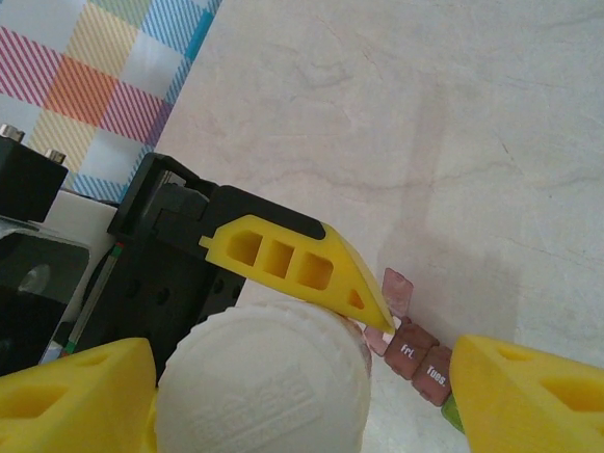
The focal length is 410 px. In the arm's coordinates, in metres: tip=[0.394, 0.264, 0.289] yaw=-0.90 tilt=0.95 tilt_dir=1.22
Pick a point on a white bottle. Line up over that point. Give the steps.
White bottle: pixel (269, 377)
Going straight down, the gripper lands at: (300, 359)
Error right in the image ≈ 0.005 m (measured parallel to the ground, though from here the point appears left of the landing spot)
Error up in the image ≈ -0.002 m
Image right, in the arm's axes = (cos(yaw), sin(yaw)) = (cos(-0.90), sin(-0.90)) = (0.622, -0.783)
Image up, in the arm's axes = (-sin(yaw), cos(yaw)) = (0.783, 0.622)
Move = error right * image right + error up * image up = 0.005 * (0.622, -0.783) + (-0.002) * (0.783, 0.622) = (0.002, -0.005) m
Goal = tip + move = (0.394, 0.264) + (0.002, -0.005) = (0.396, 0.259) m
Distance to move = sqrt(0.002^2 + (-0.005)^2) = 0.005 m
Lined up already (within 0.02 m)? 0.005 < 0.02, so yes
